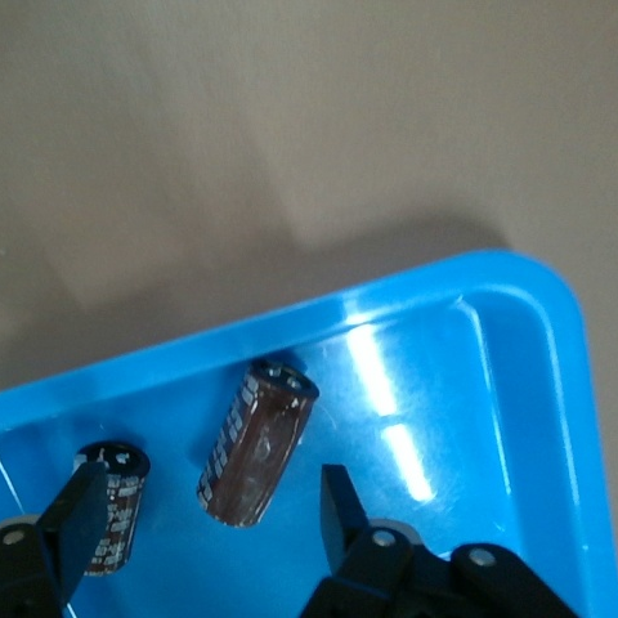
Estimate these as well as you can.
Please say whether the capacitor at (260,431) lies to the right of the robot's hand.
yes
If I wanted my jaws lined up with the tray at (447,366), how far would I slide sideways? Use cm.
9.5 centimetres right
